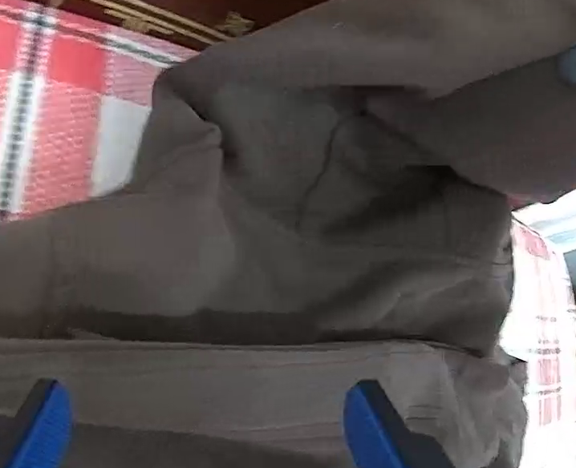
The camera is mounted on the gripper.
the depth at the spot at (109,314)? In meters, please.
Roughly 0.180 meters.
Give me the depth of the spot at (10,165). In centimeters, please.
I'd estimate 19.3 centimeters.
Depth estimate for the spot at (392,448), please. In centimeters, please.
Looks like 8.5 centimeters.
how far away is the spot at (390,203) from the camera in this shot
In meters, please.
0.267 meters or so.
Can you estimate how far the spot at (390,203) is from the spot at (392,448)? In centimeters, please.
I'd say 19.3 centimeters.
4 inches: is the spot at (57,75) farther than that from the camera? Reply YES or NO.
YES
